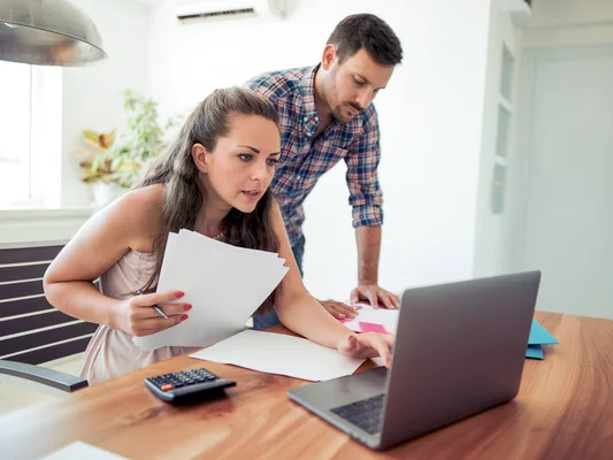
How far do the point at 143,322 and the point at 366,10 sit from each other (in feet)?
7.85

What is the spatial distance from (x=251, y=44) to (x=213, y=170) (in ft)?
7.13

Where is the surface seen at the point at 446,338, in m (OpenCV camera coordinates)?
(0.17, 0.13, 0.65)

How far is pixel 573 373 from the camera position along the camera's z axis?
974mm

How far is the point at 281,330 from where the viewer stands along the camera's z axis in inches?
46.3

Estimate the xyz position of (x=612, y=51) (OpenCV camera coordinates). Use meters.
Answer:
(1.86, -1.09, 3.30)

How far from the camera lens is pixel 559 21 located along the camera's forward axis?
10.9ft

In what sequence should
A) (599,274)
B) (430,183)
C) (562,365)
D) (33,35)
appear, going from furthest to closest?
(599,274) → (430,183) → (33,35) → (562,365)

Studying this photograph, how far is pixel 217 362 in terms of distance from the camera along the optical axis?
91 centimetres

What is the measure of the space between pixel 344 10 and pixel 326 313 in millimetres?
2206

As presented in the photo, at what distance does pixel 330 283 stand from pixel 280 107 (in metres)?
1.53

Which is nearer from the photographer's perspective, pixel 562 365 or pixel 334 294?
pixel 562 365

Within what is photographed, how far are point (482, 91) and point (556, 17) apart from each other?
1.20 metres

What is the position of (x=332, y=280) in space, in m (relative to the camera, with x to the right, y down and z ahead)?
(0.14, 0.27, 2.99)

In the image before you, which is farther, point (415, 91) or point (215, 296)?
point (415, 91)

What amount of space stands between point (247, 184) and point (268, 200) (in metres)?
0.16

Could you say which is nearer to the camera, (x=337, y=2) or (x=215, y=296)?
(x=215, y=296)

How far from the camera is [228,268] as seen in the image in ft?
3.32

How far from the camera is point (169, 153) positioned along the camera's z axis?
124 cm

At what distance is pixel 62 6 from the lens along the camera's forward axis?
1015 mm

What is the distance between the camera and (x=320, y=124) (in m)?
1.72

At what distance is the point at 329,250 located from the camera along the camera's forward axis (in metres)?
2.99

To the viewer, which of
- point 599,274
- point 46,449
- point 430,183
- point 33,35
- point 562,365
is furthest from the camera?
point 599,274
